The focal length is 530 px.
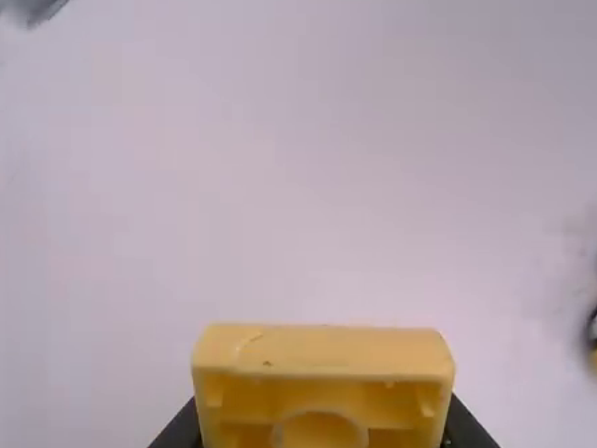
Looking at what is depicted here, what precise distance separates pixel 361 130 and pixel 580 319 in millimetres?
158

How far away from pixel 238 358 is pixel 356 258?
22.3 cm

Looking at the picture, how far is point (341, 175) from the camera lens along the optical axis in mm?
300

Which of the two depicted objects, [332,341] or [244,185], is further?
[244,185]

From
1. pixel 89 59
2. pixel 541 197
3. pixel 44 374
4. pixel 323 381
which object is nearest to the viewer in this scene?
pixel 323 381

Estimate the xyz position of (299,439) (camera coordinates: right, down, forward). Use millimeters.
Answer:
(0, 27, 66)

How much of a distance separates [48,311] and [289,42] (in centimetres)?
21.1

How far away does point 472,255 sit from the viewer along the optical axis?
28.2 cm

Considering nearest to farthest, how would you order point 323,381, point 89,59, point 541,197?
point 323,381, point 541,197, point 89,59

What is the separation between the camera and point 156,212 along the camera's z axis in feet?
0.958

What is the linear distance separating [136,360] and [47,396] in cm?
4.4

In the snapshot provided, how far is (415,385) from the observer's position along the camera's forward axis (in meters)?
0.062

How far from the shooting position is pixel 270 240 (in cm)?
28.6

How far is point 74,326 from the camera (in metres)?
0.270

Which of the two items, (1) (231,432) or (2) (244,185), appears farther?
(2) (244,185)

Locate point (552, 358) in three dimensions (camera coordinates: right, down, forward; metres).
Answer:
(0.130, 0.069, 0.263)

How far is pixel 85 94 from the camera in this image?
1.050 feet

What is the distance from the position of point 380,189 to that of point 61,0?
245 millimetres

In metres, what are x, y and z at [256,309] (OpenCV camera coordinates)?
(-0.021, 0.044, 0.273)

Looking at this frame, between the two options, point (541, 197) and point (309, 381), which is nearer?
point (309, 381)

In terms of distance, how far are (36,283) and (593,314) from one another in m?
0.294

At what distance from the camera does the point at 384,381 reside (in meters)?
0.062

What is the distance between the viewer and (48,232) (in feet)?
0.945
